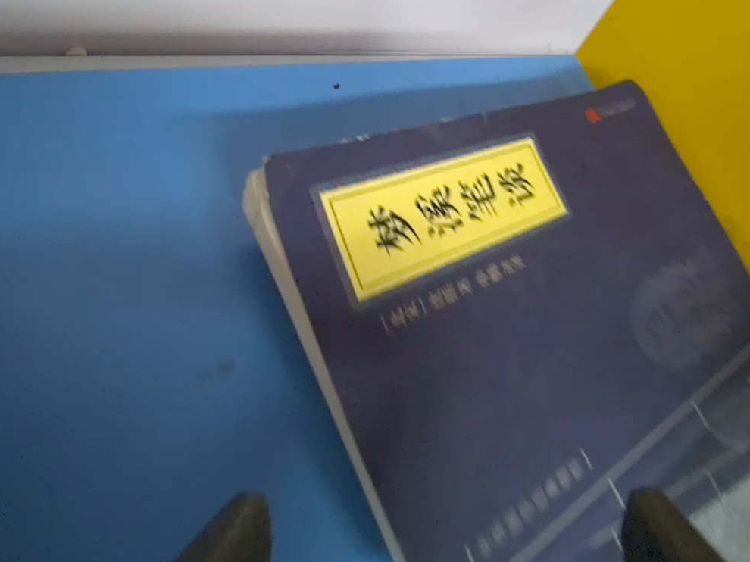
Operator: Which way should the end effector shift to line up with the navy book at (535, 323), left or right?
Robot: Right!
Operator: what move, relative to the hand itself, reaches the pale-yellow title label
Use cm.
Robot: About 0.6 cm to the left, 2.1 cm up and 7.9 cm forward.
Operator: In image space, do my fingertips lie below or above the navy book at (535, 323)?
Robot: In the picture, the fingertips are below the navy book at (535, 323).
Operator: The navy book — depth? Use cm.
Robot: About 16.4 cm.
